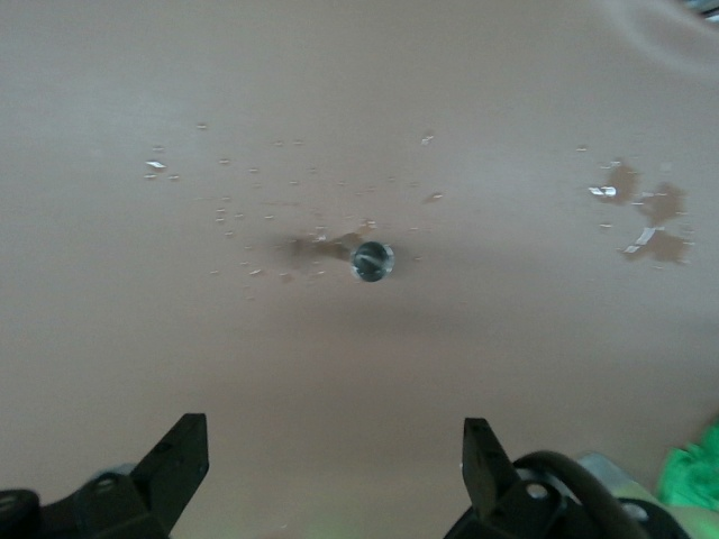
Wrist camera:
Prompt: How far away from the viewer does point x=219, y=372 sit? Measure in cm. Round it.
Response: 60

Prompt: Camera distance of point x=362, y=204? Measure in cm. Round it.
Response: 59

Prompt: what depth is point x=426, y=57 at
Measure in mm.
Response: 570

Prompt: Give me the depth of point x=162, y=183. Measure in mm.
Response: 535

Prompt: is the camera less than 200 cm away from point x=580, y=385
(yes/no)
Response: yes

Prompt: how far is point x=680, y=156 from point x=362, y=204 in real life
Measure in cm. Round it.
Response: 52

